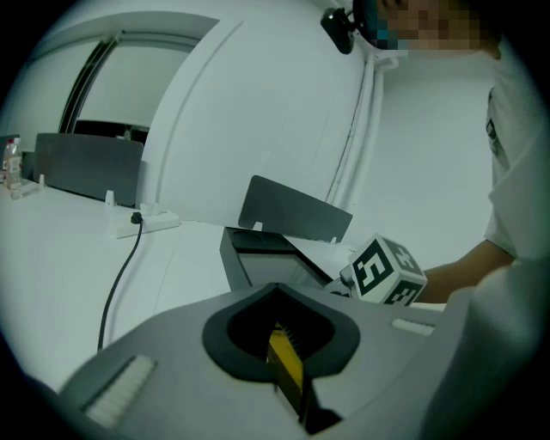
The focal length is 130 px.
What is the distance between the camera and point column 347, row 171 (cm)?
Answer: 79.4 cm or so.
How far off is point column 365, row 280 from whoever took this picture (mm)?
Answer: Maybe 127 mm.
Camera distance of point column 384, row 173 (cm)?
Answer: Roughly 82.1 cm.
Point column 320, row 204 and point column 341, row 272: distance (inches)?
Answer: Looks like 23.0 in.
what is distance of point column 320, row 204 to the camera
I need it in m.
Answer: Somewhere near 0.711 m.
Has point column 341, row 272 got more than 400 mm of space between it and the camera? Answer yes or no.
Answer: No.
